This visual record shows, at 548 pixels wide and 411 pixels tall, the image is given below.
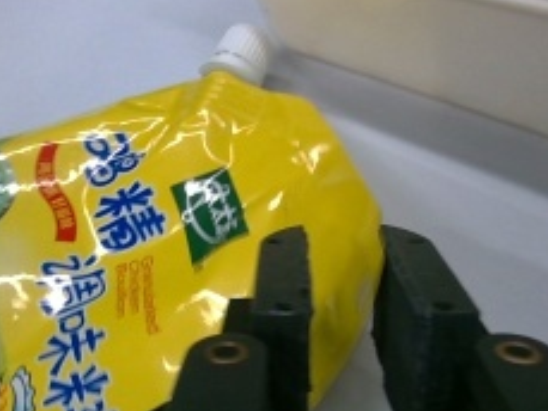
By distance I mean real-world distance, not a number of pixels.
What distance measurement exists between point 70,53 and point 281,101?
0.124 meters

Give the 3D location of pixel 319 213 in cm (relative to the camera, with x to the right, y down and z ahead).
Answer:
(1.2, 0.2, 13.4)

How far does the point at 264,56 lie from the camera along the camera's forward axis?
19.2 cm

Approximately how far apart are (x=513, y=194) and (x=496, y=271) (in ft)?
0.085

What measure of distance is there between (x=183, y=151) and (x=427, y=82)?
8.2 centimetres

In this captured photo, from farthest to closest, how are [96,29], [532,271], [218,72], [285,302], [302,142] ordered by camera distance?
[96,29] > [218,72] > [302,142] > [532,271] > [285,302]

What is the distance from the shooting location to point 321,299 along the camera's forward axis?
97 millimetres

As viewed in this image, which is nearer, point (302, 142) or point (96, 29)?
point (302, 142)

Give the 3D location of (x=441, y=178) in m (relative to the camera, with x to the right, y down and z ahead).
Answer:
(0.051, -0.008, 0.157)

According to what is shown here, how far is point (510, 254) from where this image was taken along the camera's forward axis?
0.138 m

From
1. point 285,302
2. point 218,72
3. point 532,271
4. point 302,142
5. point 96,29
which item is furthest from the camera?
point 96,29

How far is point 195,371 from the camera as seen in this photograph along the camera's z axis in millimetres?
66

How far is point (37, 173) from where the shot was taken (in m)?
0.179

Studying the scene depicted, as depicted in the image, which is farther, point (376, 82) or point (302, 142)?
point (376, 82)

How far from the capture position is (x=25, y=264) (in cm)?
16.0

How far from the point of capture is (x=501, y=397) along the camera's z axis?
59mm

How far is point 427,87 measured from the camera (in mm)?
167

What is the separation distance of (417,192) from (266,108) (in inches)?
2.24

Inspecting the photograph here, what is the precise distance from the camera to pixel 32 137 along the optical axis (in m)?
0.188

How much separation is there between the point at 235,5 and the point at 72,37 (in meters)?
0.080

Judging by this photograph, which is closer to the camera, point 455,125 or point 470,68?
point 470,68

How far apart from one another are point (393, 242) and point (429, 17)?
0.076m

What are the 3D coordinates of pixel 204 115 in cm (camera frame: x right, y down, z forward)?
(-2.3, -3.0, 17.9)
